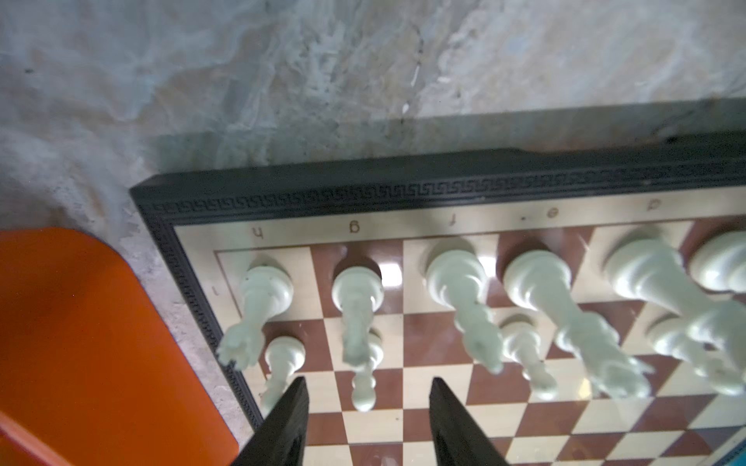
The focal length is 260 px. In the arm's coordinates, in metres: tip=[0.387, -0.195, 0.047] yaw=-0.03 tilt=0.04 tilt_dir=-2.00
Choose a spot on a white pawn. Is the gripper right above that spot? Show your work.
White pawn: at (364, 399)
Going straight down, the gripper lands at: (366, 352)
Gap right in the image ≈ 0.000 m
Gap up in the image ≈ 0.007 m (as if seen from straight overhead; perspective puts the point's pixel below the landing spot)
Image right, in the arm's axes = (cos(yaw), sin(yaw)) = (cos(-0.03), sin(-0.03)) = (1.000, -0.030)
Image up, in the arm's axes = (-sin(yaw), cos(yaw)) = (0.030, 1.000)
Move = gap right × image right + gap up × image up = 0.000 × (1.000, -0.030) + 0.007 × (0.030, 1.000) = (0.000, 0.007) m
New position = tip + move = (0.387, -0.195) + (0.000, 0.007) = (0.387, -0.188) m
Distance to move = √(0.000² + 0.007²) = 0.007 m
Lined up (within 0.02 m)? 0.007 < 0.02, so yes
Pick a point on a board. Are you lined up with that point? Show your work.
Board: at (307, 232)
Going straight down, the gripper lands at: (366, 352)
Gap right in the image ≈ -0.019 m
Gap up in the image ≈ 0.050 m
Image right, in the arm's axes = (cos(yaw), sin(yaw)) = (cos(-0.03), sin(-0.03)) = (1.000, -0.030)
Image up, in the arm's axes = (-sin(yaw), cos(yaw)) = (0.030, 1.000)
Move = gap right × image right + gap up × image up = -0.019 × (1.000, -0.030) + 0.050 × (0.030, 1.000) = (-0.017, 0.051) m
New position = tip + move = (0.387, -0.195) + (-0.017, 0.051) = (0.370, -0.144) m
Distance to move = √((-0.017)² + 0.051²) = 0.054 m
Lined up (within 0.02 m)? 0.054 ≥ 0.02, so no
